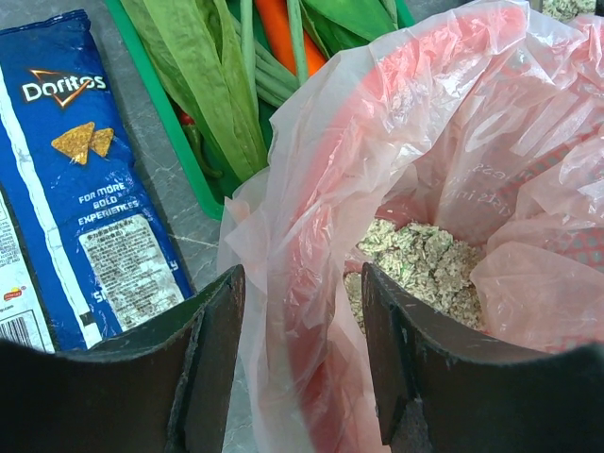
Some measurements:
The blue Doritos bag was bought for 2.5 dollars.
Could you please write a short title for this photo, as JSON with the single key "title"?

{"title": "Robot gripper above groceries on a grey surface"}

The surface at (75, 311): how much farther than the surface at (355, 79) in mm?

~131 millimetres.

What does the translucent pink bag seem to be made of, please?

Thin plastic film

need distance the pink bag at (425, 113) to the surface at (297, 132)
[mm]

~57 millimetres.

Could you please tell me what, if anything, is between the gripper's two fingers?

The folded rim of the pink bag

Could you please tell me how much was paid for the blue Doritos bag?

The blue Doritos bag was bought for 2.5 dollars.

Find the depth of the pink bag at (425, 113). [mm]

~160 millimetres.

